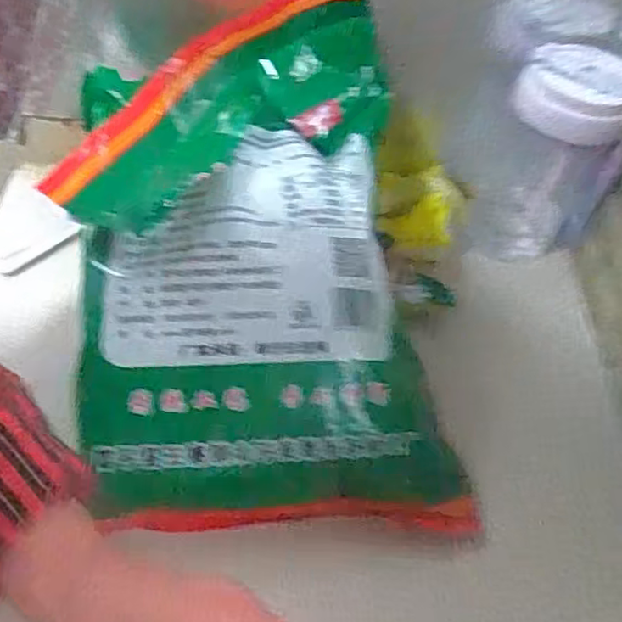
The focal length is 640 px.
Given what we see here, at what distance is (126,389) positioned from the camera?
0.38 m

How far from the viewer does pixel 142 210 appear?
40.8cm

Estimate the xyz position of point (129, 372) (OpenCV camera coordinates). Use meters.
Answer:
(-0.110, 0.037, 0.380)

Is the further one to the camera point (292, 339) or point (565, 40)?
point (565, 40)

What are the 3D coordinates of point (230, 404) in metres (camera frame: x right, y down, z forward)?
(-0.049, 0.056, 0.385)

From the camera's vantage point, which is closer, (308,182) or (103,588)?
(103,588)

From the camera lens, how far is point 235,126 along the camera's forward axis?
461 millimetres

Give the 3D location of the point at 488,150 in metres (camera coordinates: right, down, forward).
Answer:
(0.159, -0.146, 0.586)

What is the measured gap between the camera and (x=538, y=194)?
0.57 meters

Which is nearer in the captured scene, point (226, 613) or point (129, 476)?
point (226, 613)

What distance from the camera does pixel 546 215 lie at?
56.4cm

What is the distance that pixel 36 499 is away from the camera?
26.9cm

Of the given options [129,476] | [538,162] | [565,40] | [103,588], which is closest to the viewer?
[103,588]

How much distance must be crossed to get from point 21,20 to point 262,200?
25.8 centimetres

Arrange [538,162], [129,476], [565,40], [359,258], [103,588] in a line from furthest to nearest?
[538,162], [565,40], [359,258], [129,476], [103,588]

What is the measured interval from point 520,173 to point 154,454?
15.60 inches

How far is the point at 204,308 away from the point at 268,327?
0.04m

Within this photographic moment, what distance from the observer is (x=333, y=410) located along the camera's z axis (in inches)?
15.70

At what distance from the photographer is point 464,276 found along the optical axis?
1.963ft

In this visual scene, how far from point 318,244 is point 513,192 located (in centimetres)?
25.0

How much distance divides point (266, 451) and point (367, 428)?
64mm

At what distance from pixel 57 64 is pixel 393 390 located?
0.38 m

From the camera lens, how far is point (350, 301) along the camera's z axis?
41.1cm
